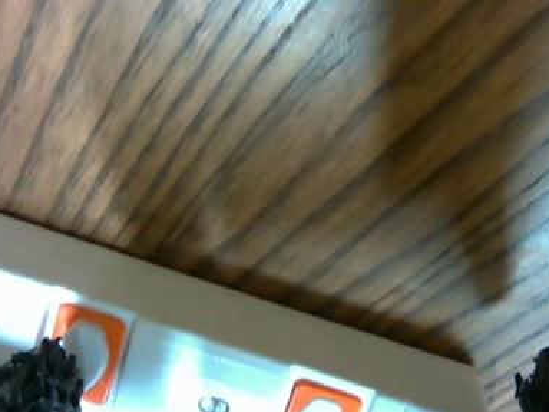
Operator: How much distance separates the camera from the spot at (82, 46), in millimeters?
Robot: I'd estimate 96 mm.
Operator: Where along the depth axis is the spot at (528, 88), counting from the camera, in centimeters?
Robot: Depth: 8 cm.
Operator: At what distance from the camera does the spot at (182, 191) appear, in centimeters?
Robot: I'd say 11 cm.
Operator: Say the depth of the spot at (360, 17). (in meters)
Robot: 0.08 m from the camera.
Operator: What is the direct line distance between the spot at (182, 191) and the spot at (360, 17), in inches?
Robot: Close to 2 in.
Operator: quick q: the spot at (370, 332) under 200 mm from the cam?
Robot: yes
